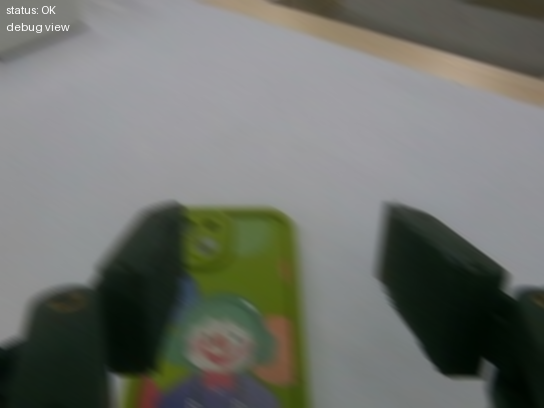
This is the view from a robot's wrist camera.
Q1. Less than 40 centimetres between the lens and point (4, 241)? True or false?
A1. True.

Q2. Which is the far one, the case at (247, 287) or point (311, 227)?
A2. Point (311, 227).

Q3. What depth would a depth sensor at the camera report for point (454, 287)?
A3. ~7.5 centimetres.

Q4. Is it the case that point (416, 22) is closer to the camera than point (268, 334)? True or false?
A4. False.

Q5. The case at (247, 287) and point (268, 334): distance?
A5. ~2.5 centimetres.

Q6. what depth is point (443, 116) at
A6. ~30.3 centimetres.

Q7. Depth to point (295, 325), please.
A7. ~16.7 centimetres.

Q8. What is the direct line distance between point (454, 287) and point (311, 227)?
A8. ~14.8 centimetres.

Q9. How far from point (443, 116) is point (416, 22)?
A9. ~210.9 centimetres.

